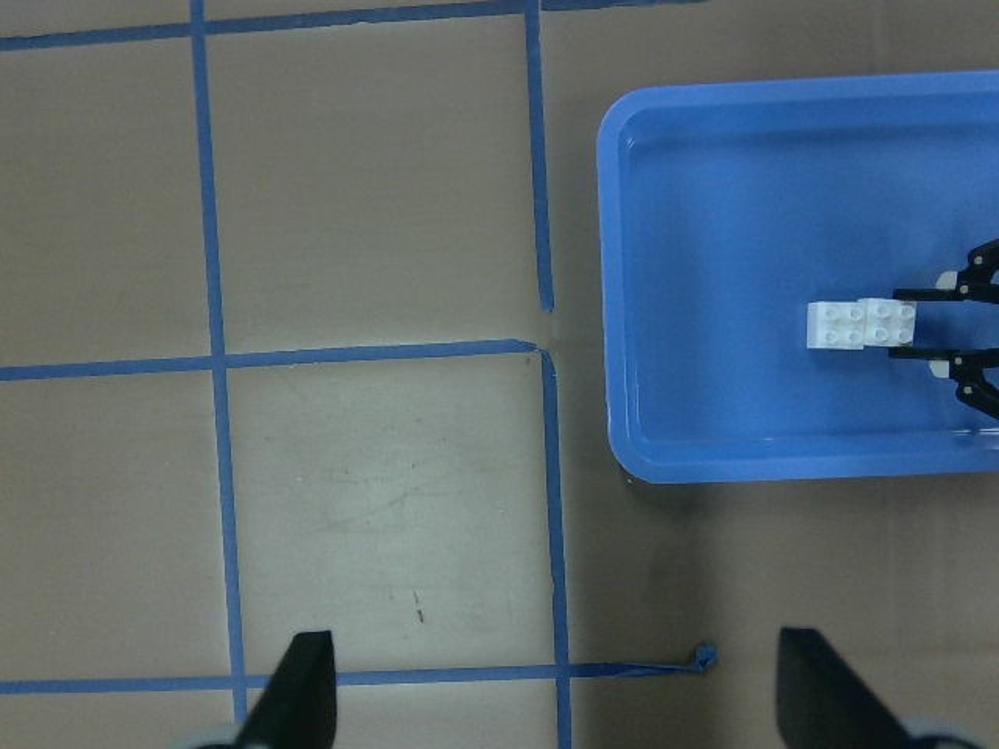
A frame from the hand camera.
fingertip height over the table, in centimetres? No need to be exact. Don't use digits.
thirty-seven centimetres

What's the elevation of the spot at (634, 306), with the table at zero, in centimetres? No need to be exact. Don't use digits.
zero centimetres

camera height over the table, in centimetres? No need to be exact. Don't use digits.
fifty-three centimetres

